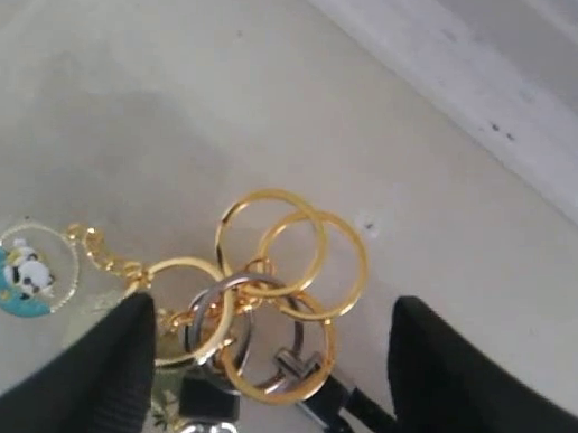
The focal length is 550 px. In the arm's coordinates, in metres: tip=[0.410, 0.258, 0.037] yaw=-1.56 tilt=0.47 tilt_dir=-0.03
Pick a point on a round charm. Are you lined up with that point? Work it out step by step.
Round charm: at (33, 262)
Where the gripper would land: (277, 319)
Error right in the image ≈ -0.071 m
Error up in the image ≈ 0.014 m
Image right, in the arm's axes = (cos(yaw), sin(yaw)) = (cos(-1.56), sin(-1.56)) = (0.011, -1.000)
Image up, in the arm's axes = (-sin(yaw), cos(yaw)) = (1.000, 0.011)
Move = error right × image right + error up × image up = -0.071 × (0.011, -1.000) + 0.014 × (1.000, 0.011) = (0.013, 0.071) m
New position = tip + move = (0.410, 0.258) + (0.013, 0.071) = (0.423, 0.329) m
Distance to move = √(0.013² + 0.071²) = 0.072 m
Lined up (within 0.02 m)? 0.072 ≥ 0.02, so no
